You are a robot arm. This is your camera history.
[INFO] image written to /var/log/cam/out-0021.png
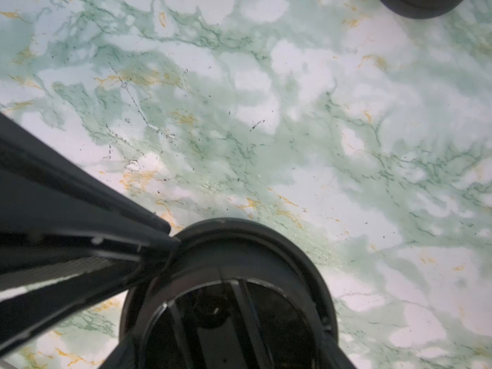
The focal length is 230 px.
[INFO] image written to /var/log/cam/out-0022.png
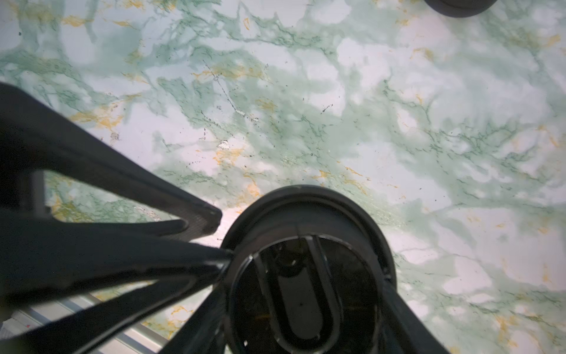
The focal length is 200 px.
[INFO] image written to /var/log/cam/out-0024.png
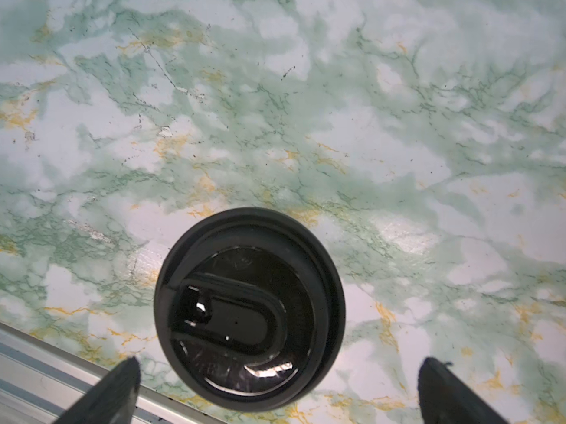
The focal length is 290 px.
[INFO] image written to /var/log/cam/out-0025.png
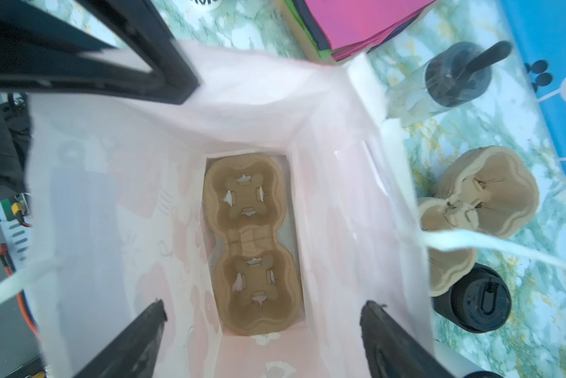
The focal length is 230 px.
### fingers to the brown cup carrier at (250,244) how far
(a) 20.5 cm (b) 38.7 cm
a

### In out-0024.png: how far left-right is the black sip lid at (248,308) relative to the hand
1.0 cm left

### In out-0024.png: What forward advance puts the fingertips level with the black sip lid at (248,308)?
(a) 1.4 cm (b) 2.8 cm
b

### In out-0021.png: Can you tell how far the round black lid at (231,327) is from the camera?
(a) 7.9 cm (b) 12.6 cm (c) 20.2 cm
a

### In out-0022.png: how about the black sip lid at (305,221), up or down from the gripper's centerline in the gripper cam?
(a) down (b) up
b

